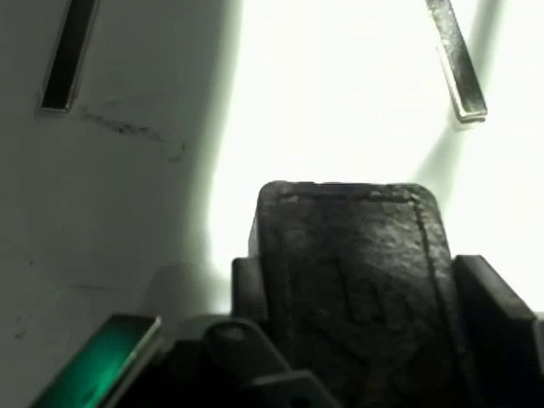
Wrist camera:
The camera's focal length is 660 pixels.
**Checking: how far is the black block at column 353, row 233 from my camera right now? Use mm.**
167 mm

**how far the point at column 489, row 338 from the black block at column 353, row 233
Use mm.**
41 mm

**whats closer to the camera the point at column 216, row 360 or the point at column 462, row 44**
the point at column 216, row 360

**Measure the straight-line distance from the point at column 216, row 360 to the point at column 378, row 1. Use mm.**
178 mm

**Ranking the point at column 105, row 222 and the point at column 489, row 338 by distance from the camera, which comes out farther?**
the point at column 105, row 222

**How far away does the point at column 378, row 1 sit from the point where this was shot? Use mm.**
251 mm

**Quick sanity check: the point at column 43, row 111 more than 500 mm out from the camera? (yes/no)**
no

